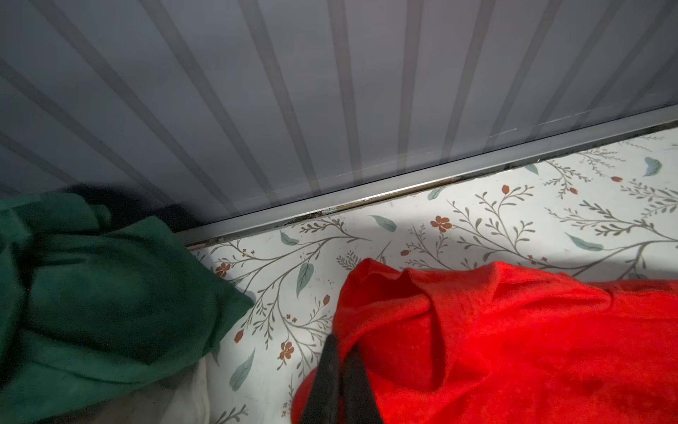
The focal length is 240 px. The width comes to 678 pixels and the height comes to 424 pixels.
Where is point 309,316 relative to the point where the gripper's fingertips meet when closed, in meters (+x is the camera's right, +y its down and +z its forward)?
(-0.027, 0.039, 0.127)

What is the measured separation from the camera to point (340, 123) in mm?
239

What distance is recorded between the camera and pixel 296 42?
176mm

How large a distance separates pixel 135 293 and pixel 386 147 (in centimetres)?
26.0

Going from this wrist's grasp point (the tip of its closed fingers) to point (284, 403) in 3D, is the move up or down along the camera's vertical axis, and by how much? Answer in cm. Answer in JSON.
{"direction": "down", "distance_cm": 9.2}

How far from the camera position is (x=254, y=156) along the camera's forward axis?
252 millimetres

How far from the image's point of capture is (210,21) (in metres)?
0.158

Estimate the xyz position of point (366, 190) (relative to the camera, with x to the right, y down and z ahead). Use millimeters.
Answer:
(35, -26, 303)

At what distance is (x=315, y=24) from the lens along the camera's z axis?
169 mm

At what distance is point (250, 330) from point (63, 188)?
23.4cm

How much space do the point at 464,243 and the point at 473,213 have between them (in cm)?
3.5

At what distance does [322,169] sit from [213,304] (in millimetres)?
171

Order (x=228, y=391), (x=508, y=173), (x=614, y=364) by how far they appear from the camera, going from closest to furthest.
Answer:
(x=614, y=364)
(x=228, y=391)
(x=508, y=173)

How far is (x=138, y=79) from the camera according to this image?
0.580ft

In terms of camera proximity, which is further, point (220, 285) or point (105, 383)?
point (220, 285)

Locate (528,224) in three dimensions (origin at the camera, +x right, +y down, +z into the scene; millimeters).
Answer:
(183, 11, 231)

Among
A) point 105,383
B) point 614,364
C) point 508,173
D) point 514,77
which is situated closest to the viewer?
point 105,383

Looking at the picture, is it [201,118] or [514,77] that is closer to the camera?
[201,118]

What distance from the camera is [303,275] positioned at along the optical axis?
0.242m

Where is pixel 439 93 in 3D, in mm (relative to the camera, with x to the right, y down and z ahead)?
(98, -108, 231)

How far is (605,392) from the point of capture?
0.150 m

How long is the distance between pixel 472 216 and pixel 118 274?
0.308m

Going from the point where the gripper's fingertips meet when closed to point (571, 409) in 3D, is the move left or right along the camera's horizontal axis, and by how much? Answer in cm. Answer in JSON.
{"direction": "right", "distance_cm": 14.6}

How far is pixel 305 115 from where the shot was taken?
0.224 m

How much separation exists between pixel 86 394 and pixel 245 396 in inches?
4.05

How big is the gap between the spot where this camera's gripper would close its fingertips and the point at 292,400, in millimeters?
137

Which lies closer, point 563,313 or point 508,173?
point 563,313
